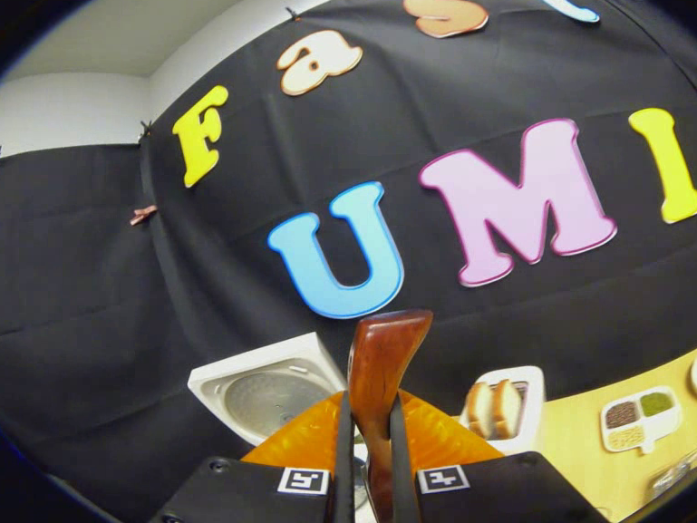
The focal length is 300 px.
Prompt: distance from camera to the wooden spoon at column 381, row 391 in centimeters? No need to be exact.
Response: 10 centimetres

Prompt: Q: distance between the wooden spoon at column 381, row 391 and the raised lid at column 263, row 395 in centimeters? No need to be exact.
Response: 36 centimetres

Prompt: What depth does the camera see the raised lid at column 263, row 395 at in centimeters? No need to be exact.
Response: 39 centimetres

